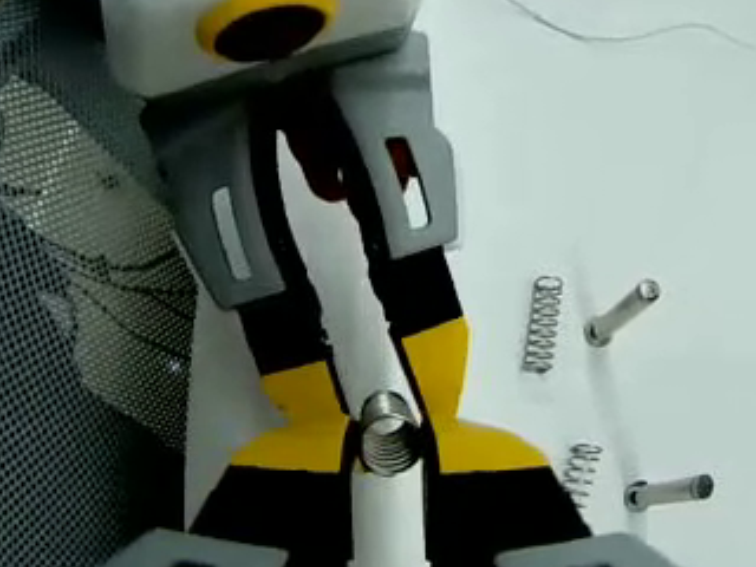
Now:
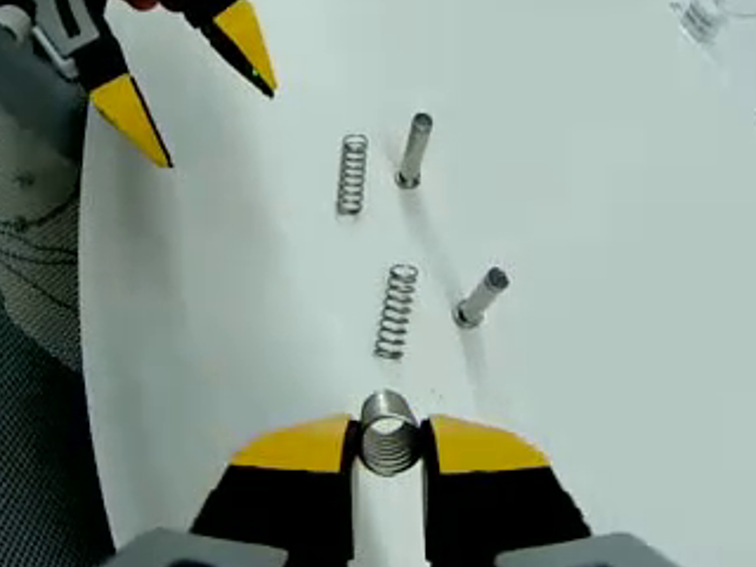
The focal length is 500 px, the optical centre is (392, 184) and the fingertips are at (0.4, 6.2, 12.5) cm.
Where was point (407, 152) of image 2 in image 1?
[611, 313]
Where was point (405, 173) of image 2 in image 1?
[597, 329]
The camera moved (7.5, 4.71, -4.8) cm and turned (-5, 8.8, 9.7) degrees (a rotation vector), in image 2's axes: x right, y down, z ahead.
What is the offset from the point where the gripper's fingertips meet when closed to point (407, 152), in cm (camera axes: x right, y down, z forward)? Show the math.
Match in image 1: (611, 313)
Lens distortion: too large to triangulate
Depth ≈ 28.9 cm
Right of the camera = (x - centre x) × depth / focal length = (407 - 392) × 28.9 / 500 = 0.9 cm
Down from the camera = (y - centre y) × depth / focal length = (152 - 184) × 28.9 / 500 = -1.8 cm
Offset = (right, down, depth) - fingertips = (0.9, -1.8, 28.9) - (0.4, 6.2, 12.5) = (0.5, -8.0, 16.4) cm
Would the fingertips close on that exact spot? no
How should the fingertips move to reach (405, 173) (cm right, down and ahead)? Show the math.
Match in image 1: (597, 329)
Lens distortion: too large to triangulate
Depth ≈ 30.6 cm
Right of the camera = (x - centre x) × depth / focal length = (405 - 392) × 30.6 / 500 = 0.8 cm
Down from the camera = (y - centre y) × depth / focal length = (173 - 184) × 30.6 / 500 = -0.7 cm
Offset = (right, down, depth) - fingertips = (0.8, -0.7, 30.6) - (0.4, 6.2, 12.5) = (0.4, -6.9, 18.1) cm
Would the fingertips close on that exact spot? no
